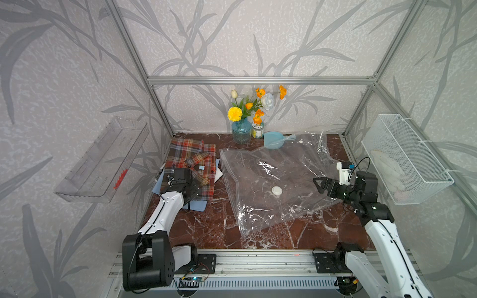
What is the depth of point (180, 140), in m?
0.959
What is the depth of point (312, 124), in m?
1.232
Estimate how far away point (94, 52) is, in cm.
66.8
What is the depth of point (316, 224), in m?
0.859
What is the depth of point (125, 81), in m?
0.829
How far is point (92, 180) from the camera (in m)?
0.638
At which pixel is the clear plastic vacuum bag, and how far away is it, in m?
(269, 190), 0.963 m
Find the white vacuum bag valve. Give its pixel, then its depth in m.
(276, 190), 0.949 m
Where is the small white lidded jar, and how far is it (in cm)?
(257, 130), 116.2 cm
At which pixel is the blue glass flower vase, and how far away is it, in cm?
(241, 128), 111.1 cm
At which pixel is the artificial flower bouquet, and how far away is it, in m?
(283, 92), 0.952 m
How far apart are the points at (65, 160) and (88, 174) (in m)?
0.092
